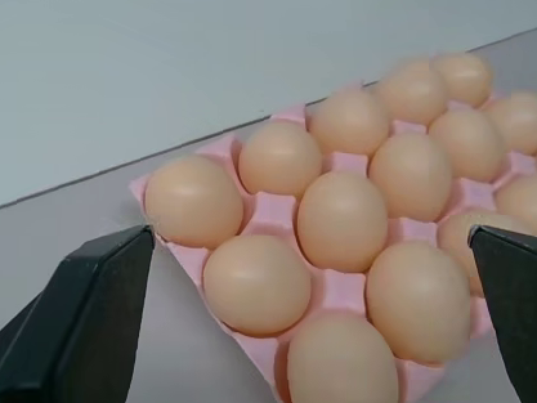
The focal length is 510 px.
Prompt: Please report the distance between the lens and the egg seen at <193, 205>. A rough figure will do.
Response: Around 21 cm

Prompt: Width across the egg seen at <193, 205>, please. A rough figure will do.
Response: Around 4 cm

